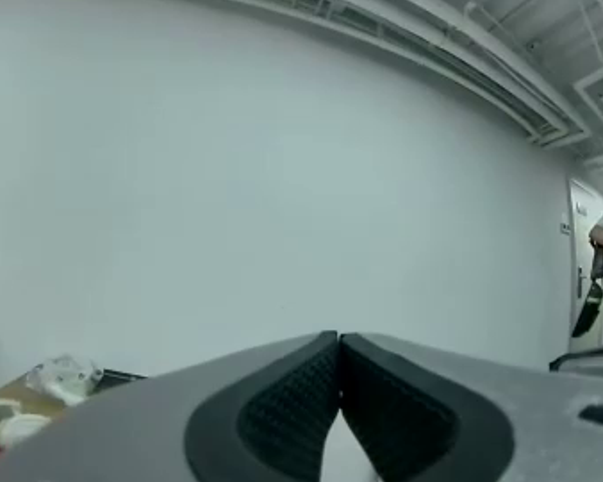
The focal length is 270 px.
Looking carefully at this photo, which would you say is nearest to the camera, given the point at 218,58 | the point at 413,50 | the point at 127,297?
the point at 127,297

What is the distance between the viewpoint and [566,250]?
189.4cm

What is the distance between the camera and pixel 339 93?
132.5 cm

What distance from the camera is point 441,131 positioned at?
1.515 metres

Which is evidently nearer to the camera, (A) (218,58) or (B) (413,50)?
(A) (218,58)

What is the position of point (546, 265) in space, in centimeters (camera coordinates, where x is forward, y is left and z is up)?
(175.6, -206.7, -27.4)

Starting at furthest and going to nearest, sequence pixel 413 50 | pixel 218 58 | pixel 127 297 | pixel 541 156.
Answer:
pixel 541 156 > pixel 413 50 > pixel 218 58 > pixel 127 297

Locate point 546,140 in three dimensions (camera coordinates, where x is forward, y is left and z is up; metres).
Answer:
(1.777, -2.273, 0.892)

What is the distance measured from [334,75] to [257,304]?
1.255m

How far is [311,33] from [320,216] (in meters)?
1.119

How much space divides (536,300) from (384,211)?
1596 mm

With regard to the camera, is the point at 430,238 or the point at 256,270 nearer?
the point at 256,270

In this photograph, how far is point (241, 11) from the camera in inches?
47.55

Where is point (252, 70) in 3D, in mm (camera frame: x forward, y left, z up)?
(1202, 271, 851)

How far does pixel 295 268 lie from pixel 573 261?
283.2cm

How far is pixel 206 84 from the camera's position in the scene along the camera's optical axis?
3.720ft

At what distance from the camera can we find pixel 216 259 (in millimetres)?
1100

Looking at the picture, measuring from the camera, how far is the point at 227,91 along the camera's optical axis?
3.806 ft

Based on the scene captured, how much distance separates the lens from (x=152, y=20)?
107.1 cm

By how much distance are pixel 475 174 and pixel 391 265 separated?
3.169 ft

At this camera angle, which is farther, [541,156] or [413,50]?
[541,156]

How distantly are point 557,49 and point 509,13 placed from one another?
23.75 inches

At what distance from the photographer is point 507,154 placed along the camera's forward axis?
1.724 meters
